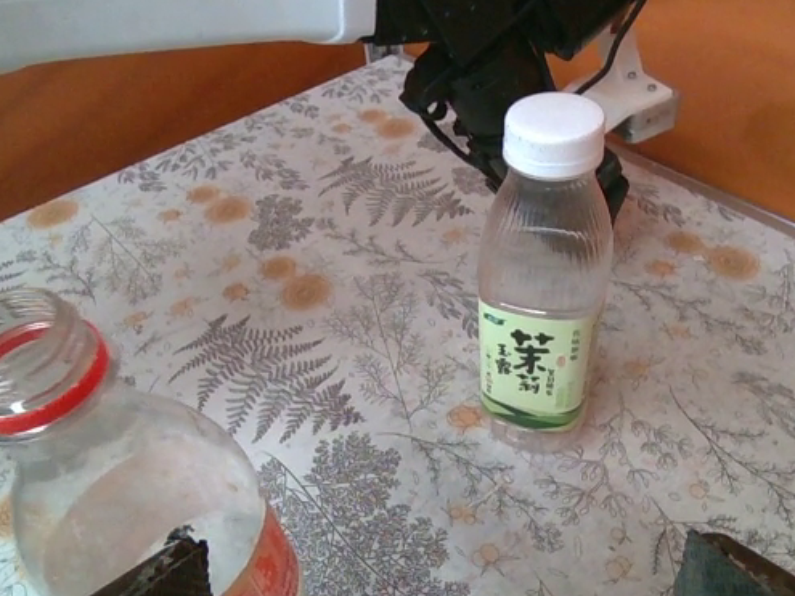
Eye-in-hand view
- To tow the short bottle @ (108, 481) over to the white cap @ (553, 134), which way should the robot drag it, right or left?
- Right
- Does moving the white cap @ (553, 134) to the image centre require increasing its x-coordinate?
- No
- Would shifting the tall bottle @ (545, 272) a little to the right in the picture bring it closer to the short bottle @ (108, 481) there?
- No
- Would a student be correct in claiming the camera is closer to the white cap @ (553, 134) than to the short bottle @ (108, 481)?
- No
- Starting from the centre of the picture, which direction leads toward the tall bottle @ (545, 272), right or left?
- Right
